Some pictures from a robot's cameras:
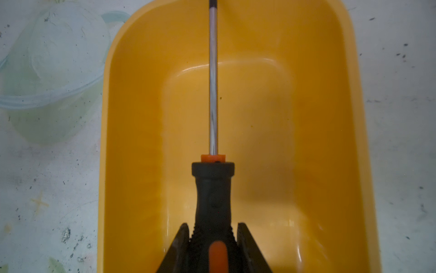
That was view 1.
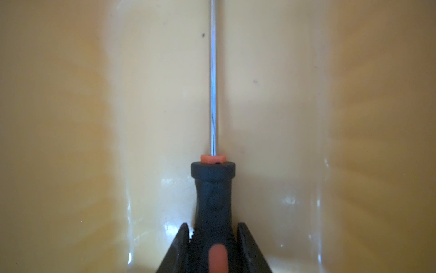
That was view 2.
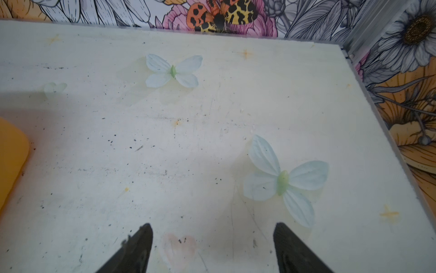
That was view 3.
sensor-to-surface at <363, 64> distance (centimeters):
34.4
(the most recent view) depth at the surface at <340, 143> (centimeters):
21.6
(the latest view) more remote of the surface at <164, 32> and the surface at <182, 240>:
surface at <164, 32>
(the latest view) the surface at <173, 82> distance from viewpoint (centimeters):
25.8
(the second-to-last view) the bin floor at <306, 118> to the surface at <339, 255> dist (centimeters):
7.3
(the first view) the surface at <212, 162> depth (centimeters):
8.0
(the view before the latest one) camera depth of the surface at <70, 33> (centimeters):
8.4
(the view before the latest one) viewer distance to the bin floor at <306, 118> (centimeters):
8.6
